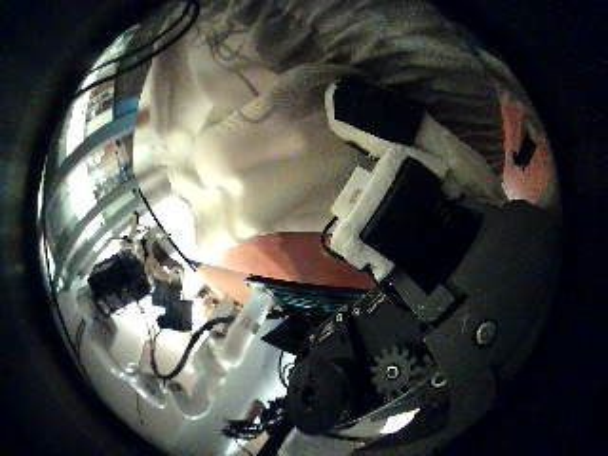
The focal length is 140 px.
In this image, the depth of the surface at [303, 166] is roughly 12.0cm.
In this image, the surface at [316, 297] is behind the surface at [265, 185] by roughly 25.4cm.
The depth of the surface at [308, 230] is 17.2cm.
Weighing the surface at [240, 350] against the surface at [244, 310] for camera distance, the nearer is the surface at [240, 350].
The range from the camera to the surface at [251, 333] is 41.7cm.
